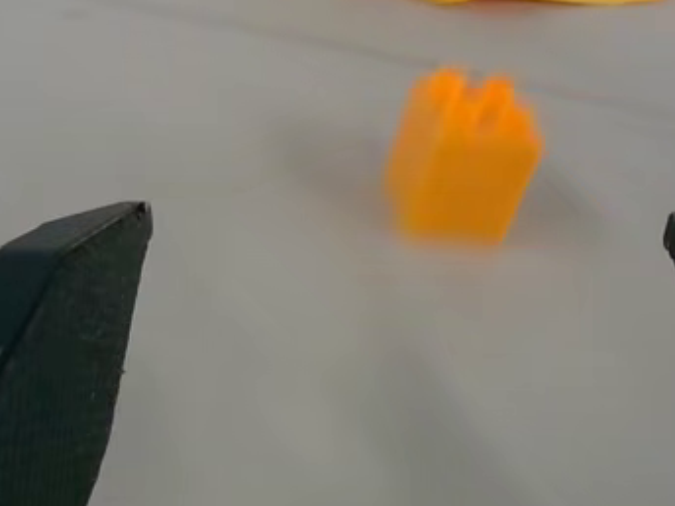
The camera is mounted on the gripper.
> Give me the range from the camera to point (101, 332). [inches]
3.3 in
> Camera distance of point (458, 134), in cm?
21.3 cm
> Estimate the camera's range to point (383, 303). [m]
0.197 m
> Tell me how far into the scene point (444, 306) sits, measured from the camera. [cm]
20.1 cm
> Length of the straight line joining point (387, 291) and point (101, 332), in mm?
123 mm
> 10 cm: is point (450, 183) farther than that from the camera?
yes
